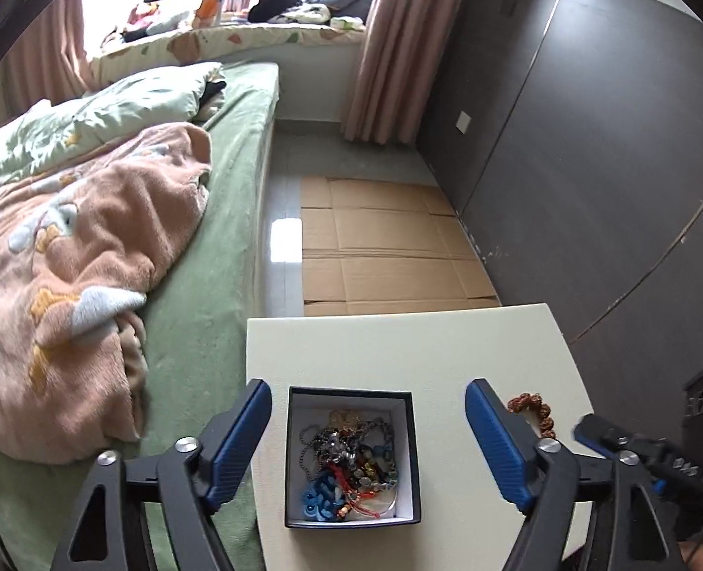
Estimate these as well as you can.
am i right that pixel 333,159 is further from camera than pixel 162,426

Yes.

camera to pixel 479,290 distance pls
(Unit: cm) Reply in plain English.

Approximately 102 cm.

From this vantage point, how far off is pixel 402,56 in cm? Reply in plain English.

112 cm, roughly.

